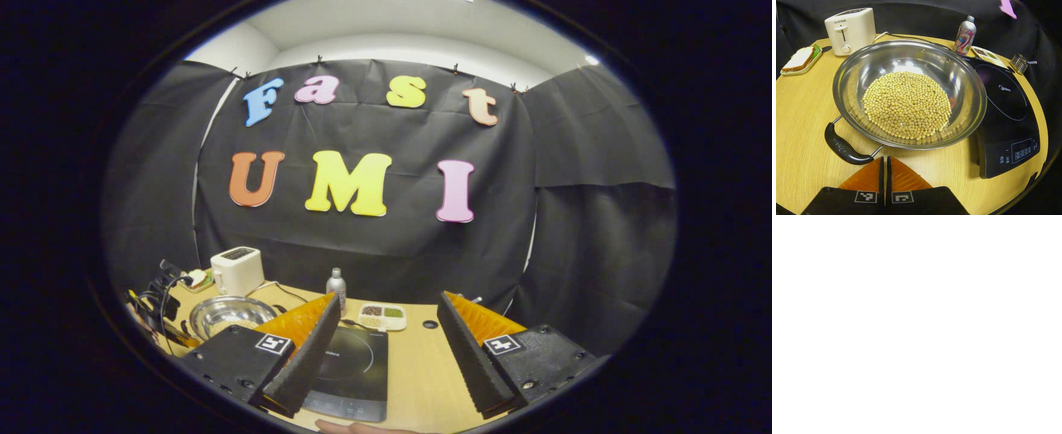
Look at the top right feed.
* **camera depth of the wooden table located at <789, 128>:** 150 millimetres
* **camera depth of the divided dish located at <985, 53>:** 460 millimetres
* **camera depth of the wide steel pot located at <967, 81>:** 234 millimetres
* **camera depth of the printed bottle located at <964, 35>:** 347 millimetres
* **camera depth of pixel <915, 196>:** 64 millimetres
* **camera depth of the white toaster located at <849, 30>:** 237 millimetres
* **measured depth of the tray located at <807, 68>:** 239 millimetres
